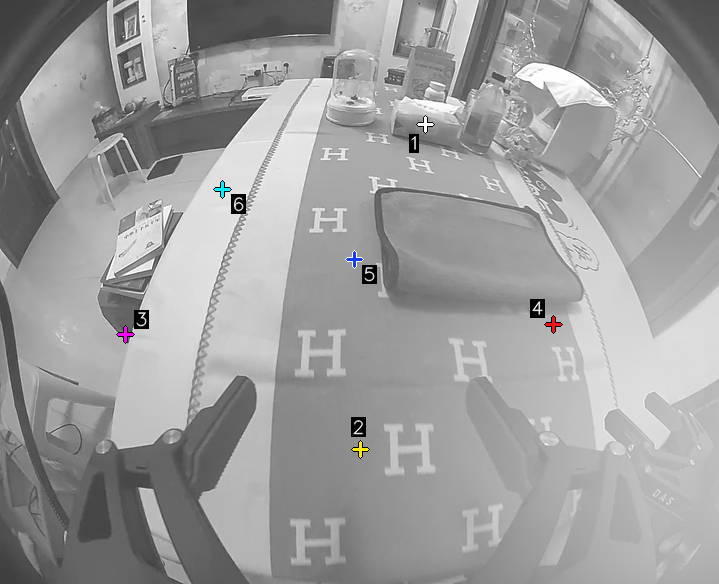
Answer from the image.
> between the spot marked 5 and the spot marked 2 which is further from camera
spot marked 5
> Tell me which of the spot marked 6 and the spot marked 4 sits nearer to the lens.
spot marked 4
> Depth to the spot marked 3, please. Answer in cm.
61.2
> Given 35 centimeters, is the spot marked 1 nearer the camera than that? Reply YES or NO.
NO
